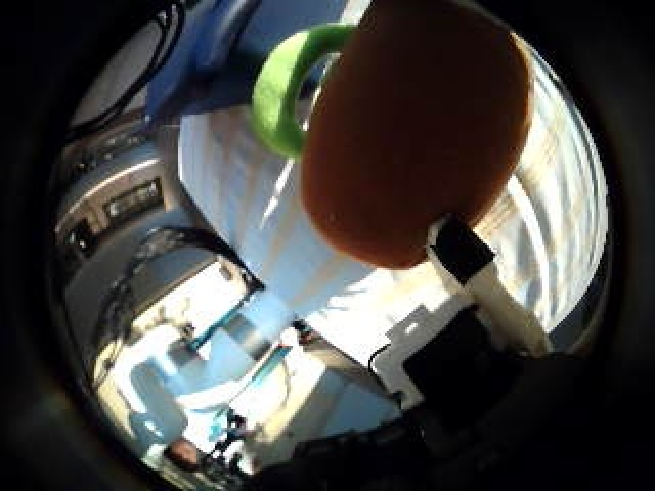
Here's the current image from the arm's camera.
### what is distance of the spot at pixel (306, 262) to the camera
0.180 m from the camera.

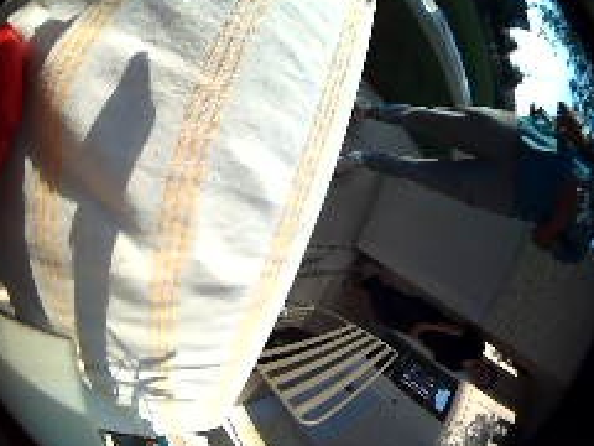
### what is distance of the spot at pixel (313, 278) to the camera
1.500 m from the camera.

